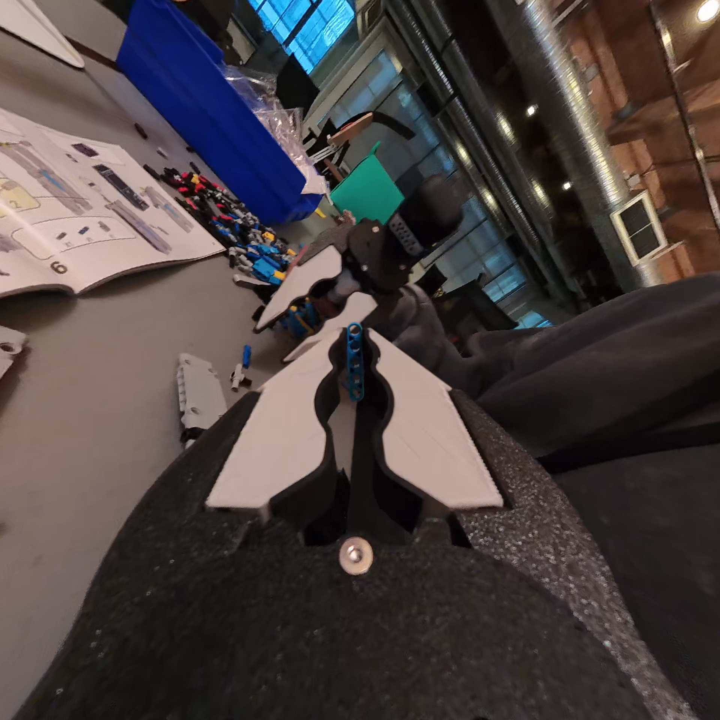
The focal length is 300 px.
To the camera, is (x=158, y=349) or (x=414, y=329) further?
(x=414, y=329)

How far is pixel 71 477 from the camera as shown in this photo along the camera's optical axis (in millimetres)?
127

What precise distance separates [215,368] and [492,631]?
0.744ft

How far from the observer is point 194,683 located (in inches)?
1.53

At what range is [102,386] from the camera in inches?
6.22

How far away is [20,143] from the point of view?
0.190 metres

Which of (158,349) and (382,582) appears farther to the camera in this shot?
(158,349)

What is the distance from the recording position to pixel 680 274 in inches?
146.48

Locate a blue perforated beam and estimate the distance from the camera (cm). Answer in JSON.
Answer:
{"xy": [355, 364], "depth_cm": 14.0}

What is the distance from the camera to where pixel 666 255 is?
359.2 cm

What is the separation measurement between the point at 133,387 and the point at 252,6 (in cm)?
696.7

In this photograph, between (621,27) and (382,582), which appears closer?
(382,582)

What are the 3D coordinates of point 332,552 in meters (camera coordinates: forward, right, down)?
(0.052, -0.005, 0.033)

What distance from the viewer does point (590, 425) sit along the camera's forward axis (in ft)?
0.866

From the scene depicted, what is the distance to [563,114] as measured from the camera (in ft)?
9.362

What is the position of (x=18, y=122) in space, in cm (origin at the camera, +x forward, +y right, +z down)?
(20.3, -22.9, -15.9)

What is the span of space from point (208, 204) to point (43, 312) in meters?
0.271

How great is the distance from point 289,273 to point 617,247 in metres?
4.479
